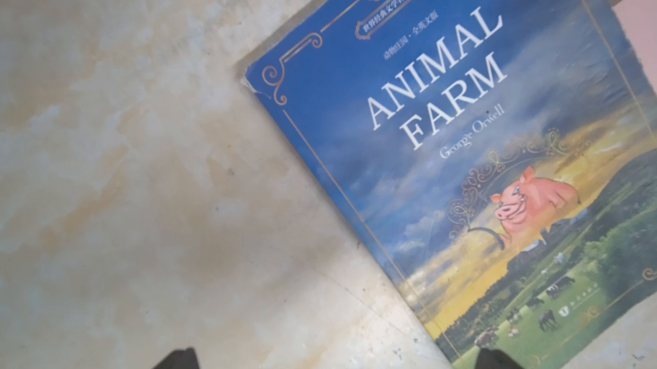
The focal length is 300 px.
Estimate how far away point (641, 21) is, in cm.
15.2
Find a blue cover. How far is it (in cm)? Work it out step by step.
Position in the image: (457, 96)
Opposite edges: (357, 233), (628, 43)
Apparent size = sqrt((628 - 357)^2 + (233 - 43)^2) = 331 px
Physical size: about 16.3 cm
Depth = focal length * physical size / apparent size = 300 * 16.3 / 331 = 14.8 cm
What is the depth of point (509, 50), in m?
0.146
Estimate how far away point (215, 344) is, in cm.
15.2
